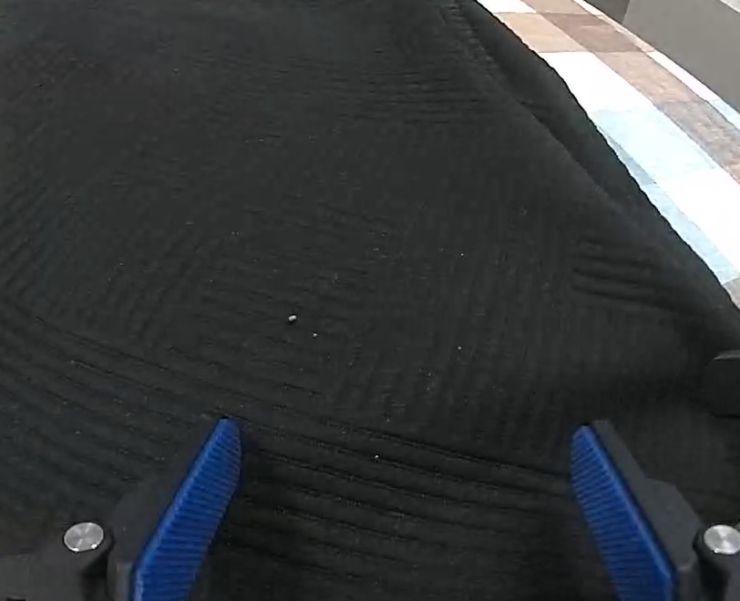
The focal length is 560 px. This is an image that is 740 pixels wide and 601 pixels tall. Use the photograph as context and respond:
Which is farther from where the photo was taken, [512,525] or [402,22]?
[402,22]

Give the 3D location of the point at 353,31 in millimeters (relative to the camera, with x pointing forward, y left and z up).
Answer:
(266, 10, 140)

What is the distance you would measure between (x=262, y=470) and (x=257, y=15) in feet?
0.807

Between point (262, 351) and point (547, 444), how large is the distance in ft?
0.270

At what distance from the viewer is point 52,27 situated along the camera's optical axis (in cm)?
23.9

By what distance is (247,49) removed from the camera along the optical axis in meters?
0.252

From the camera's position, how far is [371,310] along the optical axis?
16.4cm

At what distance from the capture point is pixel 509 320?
0.161m

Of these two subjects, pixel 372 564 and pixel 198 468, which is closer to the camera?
pixel 198 468

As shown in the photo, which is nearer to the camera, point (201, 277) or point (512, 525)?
point (512, 525)

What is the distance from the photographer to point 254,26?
265 mm

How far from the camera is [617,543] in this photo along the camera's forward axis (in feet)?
0.275

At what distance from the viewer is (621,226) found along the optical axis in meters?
0.176

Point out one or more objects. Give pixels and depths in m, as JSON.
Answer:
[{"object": "black knit garment", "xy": [273, 250], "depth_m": 0.177}]

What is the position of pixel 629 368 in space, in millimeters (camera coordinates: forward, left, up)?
(151, -77, -21)

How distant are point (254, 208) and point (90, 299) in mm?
64

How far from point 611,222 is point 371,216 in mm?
83

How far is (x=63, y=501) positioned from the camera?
0.393 feet
